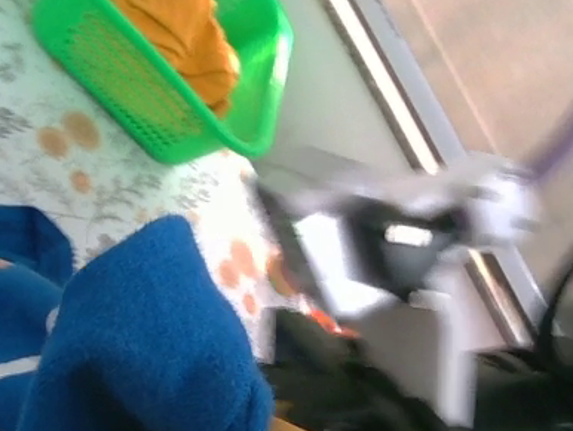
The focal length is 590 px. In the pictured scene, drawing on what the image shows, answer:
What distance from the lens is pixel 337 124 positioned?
82.3 centimetres

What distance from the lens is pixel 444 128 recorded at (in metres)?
0.755

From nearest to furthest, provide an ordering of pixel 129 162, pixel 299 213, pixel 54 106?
pixel 299 213
pixel 54 106
pixel 129 162

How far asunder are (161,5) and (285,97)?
0.312 metres

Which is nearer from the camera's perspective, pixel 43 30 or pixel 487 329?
pixel 43 30

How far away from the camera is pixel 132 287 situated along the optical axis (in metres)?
0.077

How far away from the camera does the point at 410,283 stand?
0.149 metres

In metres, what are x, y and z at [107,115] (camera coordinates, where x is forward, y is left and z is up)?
(0.534, 0.167, 0.094)

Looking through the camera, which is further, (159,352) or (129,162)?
(129,162)

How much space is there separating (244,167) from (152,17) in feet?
0.735

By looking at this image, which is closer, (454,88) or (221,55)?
(221,55)

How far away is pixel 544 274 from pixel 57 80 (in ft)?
1.948

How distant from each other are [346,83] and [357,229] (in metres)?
0.687

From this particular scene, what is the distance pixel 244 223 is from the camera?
2.154 feet

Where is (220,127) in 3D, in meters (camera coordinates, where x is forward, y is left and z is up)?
(0.496, 0.057, 0.075)

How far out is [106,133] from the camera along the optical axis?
52.1 centimetres

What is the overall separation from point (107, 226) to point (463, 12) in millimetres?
495

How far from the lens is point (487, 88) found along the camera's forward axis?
0.727 m

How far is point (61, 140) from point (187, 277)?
43.0 centimetres

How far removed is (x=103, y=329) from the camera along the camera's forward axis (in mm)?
72

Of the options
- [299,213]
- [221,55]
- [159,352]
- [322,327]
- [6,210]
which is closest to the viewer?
[159,352]

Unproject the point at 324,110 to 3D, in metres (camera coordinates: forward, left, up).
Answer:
(0.825, -0.051, 0.145)

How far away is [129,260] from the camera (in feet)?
0.262
